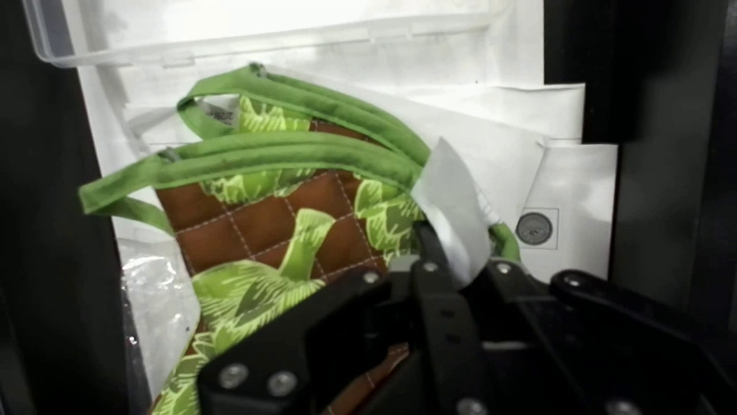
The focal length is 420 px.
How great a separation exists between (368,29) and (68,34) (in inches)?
5.61

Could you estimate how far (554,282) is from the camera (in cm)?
12.5

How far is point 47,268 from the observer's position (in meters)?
0.195

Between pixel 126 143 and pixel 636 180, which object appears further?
pixel 126 143

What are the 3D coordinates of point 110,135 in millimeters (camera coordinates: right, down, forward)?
(-132, -37, 215)

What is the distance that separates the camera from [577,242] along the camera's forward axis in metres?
0.196

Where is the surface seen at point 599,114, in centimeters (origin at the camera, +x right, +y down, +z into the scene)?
(10.4, -4.2, 19.2)

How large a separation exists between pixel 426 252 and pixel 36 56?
0.193 metres

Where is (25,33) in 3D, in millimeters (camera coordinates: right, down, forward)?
(-149, -76, 183)

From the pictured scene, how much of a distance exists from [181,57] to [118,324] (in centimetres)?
14.7

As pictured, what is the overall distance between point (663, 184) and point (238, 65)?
0.187 meters

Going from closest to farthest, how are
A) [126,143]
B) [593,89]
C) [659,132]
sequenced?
[659,132], [593,89], [126,143]

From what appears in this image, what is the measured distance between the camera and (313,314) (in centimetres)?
10.3

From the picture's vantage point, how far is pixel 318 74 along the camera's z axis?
7.97 inches

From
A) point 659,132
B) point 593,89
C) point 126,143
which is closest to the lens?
point 659,132

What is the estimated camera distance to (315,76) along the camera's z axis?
202 mm

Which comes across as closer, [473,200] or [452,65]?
[473,200]

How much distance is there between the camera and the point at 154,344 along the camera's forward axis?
235 millimetres

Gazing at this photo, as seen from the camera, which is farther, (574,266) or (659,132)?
(574,266)

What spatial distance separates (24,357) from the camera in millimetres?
184

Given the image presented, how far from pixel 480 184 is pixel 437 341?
123mm

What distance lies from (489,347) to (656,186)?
0.106 metres

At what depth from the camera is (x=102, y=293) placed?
22.3cm
